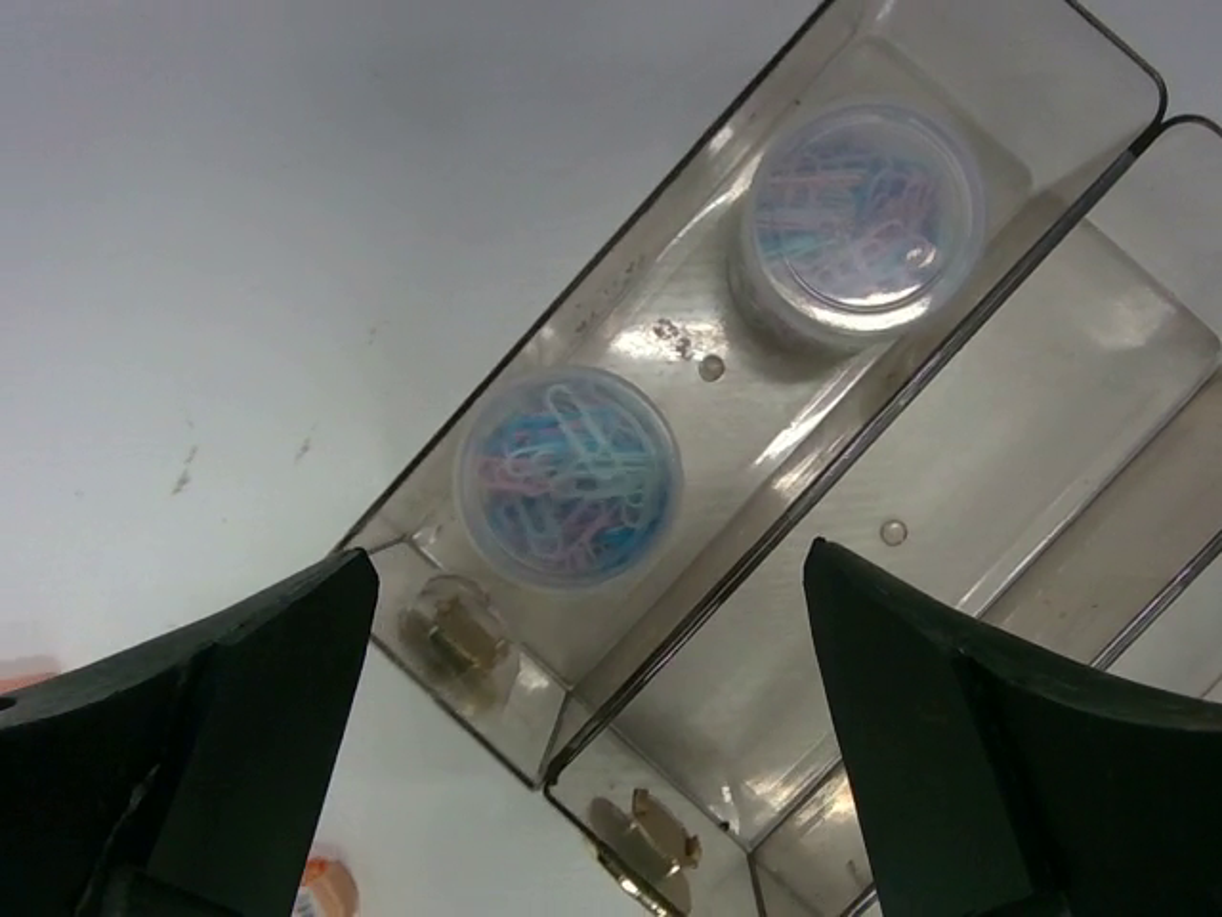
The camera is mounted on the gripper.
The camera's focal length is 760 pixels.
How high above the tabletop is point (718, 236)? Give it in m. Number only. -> 0.000
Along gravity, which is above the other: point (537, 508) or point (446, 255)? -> point (537, 508)
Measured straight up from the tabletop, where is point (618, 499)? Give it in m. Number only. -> 0.057
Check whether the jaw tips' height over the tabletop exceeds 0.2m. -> no
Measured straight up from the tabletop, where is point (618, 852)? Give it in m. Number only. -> 0.051
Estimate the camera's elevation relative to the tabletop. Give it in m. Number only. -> 0.249
